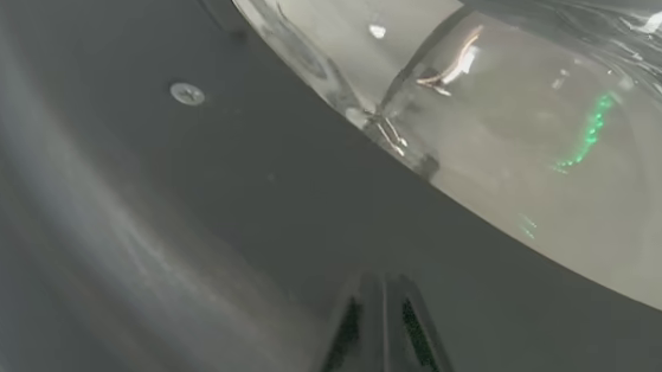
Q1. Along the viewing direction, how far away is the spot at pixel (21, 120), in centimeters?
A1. About 12.2 centimeters from the camera.

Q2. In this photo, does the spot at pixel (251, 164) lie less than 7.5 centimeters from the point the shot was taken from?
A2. No.

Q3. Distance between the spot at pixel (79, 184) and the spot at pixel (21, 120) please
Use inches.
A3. Close to 0.8 inches.

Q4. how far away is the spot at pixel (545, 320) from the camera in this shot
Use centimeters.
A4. Approximately 13.3 centimeters.

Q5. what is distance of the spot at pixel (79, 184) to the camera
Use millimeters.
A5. About 116 millimeters.

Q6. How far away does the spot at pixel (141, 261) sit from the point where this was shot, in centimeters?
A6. 11.1 centimeters.

